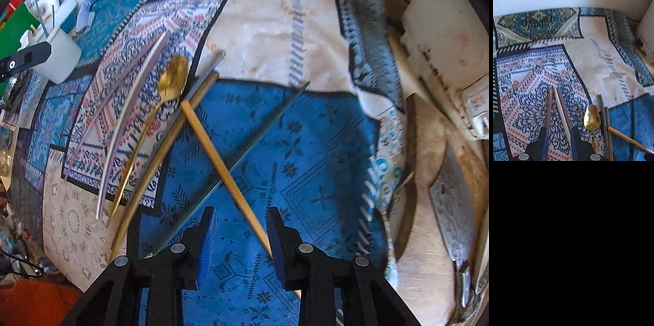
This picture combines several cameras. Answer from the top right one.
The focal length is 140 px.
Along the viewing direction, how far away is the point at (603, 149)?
It's 8.8 inches away.
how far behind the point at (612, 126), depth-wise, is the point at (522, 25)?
3.0 inches behind.
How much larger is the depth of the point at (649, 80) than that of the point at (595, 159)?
That's about 11.5 inches.
